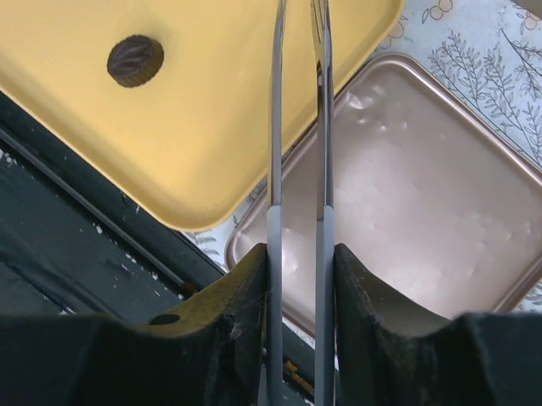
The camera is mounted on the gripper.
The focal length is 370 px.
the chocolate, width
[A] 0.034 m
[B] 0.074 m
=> [A] 0.034 m
